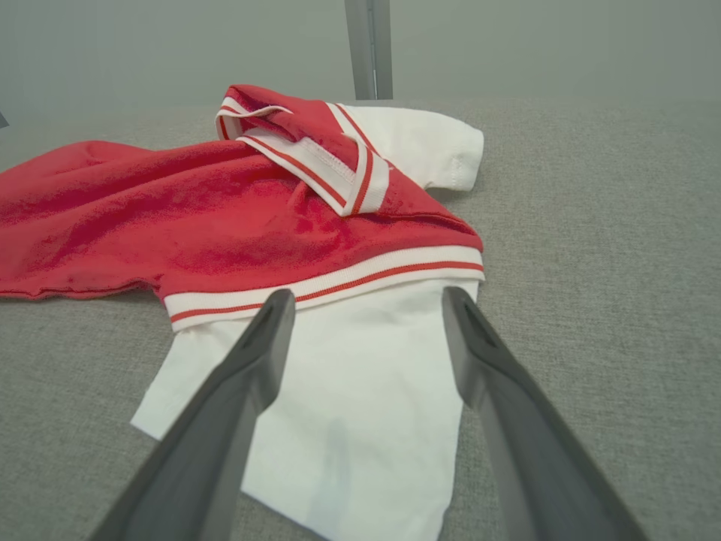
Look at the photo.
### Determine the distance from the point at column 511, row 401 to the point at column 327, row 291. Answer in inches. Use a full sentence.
The vector from the point at column 511, row 401 to the point at column 327, row 291 has a length of 4.8 in.

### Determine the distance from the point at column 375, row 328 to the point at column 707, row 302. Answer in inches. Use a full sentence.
The vector from the point at column 375, row 328 to the point at column 707, row 302 has a length of 6.0 in.

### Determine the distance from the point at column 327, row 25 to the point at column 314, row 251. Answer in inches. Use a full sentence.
The vector from the point at column 327, row 25 to the point at column 314, row 251 has a length of 23.5 in.

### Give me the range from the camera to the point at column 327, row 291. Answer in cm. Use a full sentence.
Seen from the camera, the point at column 327, row 291 lies at a depth of 18.4 cm.

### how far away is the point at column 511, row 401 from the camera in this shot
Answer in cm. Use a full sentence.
The z-distance from the camera to the point at column 511, row 401 is 7.3 cm.

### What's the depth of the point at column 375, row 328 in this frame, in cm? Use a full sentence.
The point at column 375, row 328 is at a depth of 17.1 cm.

